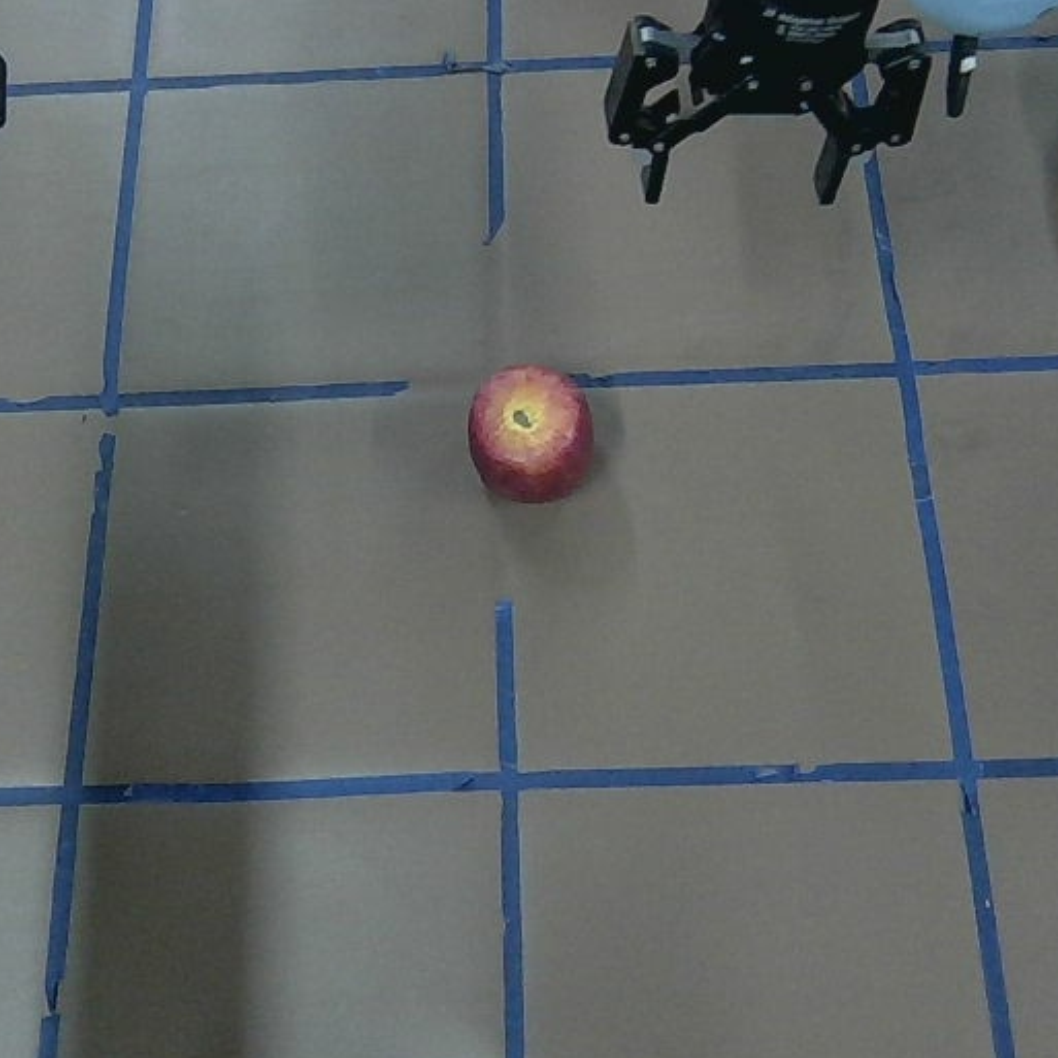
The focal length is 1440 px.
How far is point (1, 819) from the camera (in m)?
0.793
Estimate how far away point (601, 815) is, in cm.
77.6
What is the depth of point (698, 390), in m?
0.873
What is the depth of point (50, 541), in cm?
86.0
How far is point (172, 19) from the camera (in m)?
1.016
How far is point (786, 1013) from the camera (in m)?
0.731
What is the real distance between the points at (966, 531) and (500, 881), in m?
0.332
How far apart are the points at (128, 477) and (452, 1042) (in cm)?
37.0
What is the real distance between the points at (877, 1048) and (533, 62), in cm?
63.5
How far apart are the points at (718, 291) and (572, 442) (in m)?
0.170
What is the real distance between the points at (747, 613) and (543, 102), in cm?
37.1
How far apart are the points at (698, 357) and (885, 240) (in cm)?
14.6
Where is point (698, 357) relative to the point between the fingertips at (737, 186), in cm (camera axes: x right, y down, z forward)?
-0.1, 8.6, 12.4
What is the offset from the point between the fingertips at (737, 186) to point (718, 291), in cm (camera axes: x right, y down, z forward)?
1.6, 4.3, 14.8
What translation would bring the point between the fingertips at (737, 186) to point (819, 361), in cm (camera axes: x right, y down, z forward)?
7.2, 8.8, 11.8
